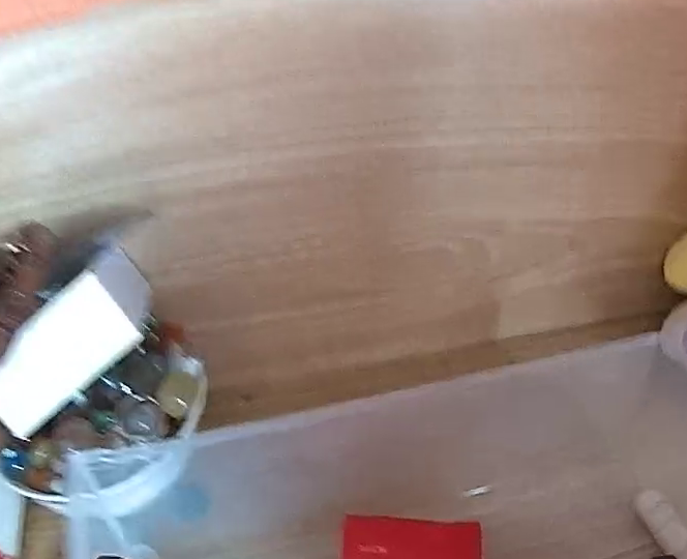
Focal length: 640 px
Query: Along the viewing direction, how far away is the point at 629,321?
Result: 39.3cm
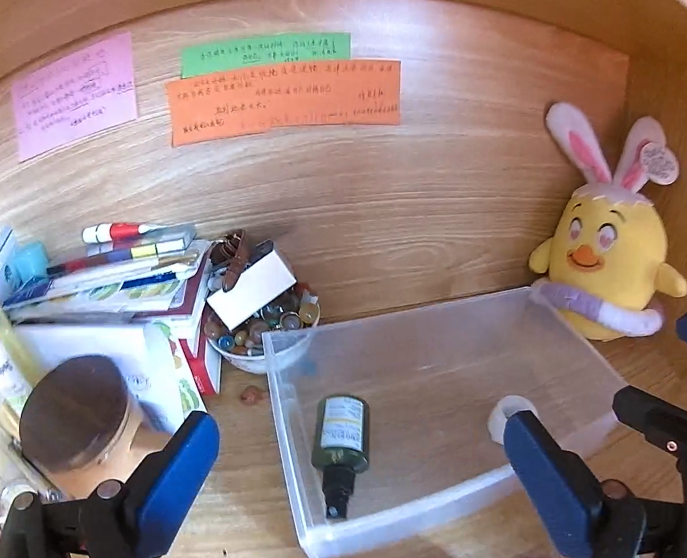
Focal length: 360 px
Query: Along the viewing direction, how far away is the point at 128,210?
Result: 29.9cm
